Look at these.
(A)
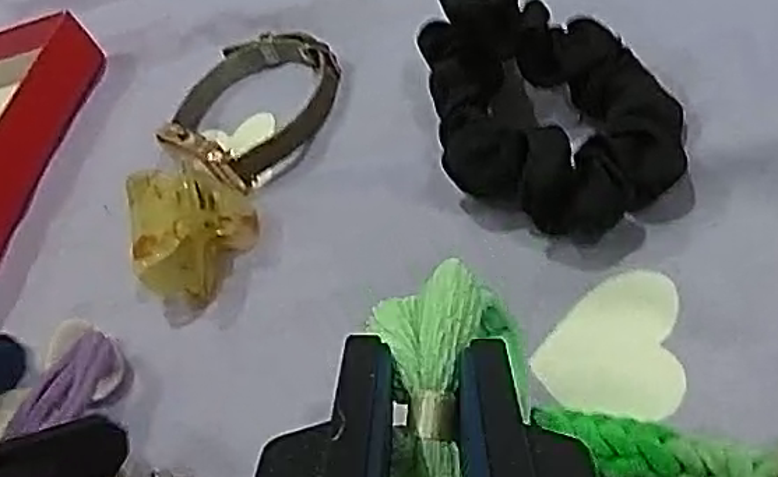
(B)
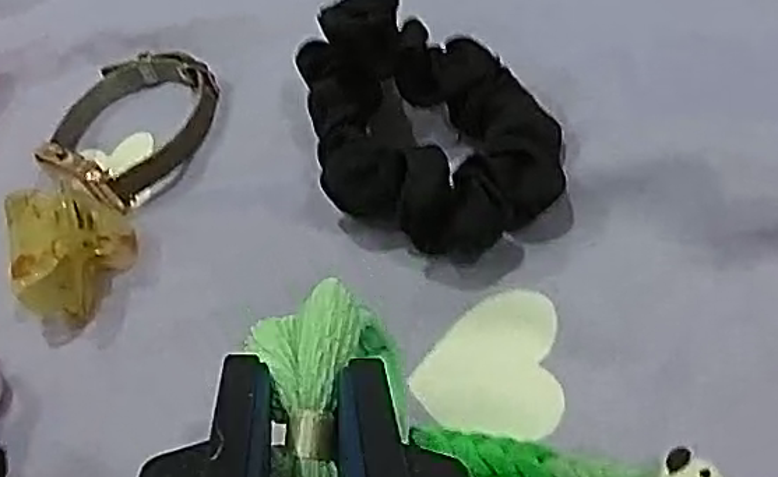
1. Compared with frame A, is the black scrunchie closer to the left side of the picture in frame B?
Yes.
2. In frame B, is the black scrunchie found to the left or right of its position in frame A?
Left.
